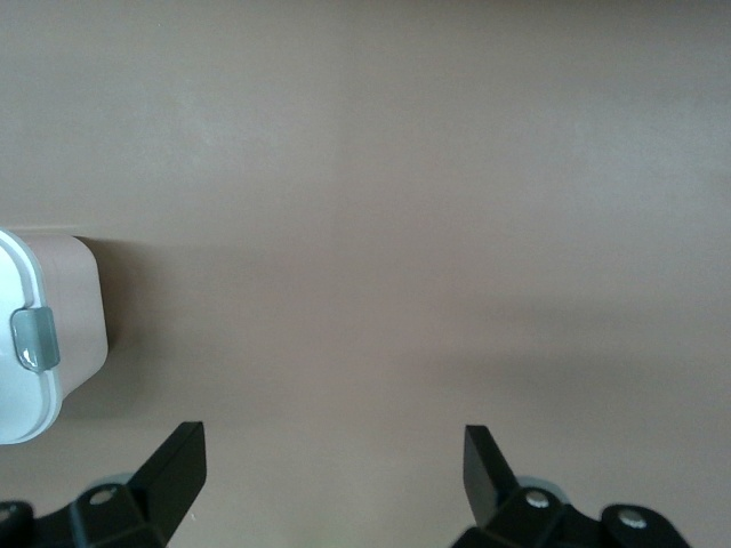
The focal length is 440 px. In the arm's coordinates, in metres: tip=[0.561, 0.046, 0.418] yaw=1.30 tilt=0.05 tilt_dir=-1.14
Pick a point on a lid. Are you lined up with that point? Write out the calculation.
Lid: pixel (31, 396)
Where the gripper would land: (368, 274)
Error right in the image ≈ -0.345 m
Error up in the image ≈ -0.101 m
Image right, in the arm's axes = (cos(yaw), sin(yaw)) = (cos(1.30), sin(1.30)) = (0.267, 0.964)
Image up, in the arm's axes = (-sin(yaw), cos(yaw)) = (-0.964, 0.267)
Move = error right × image right + error up × image up = -0.345 × (0.267, 0.964) + (-0.101) × (-0.964, 0.267) = (0.005, -0.360) m
New position = tip + move = (0.561, 0.046) + (0.005, -0.360) = (0.566, -0.314) m
Length of the move = √(0.005² + (-0.360)²) = 0.360 m
Lined up (within 0.02 m)? 0.360 ≥ 0.02, so no
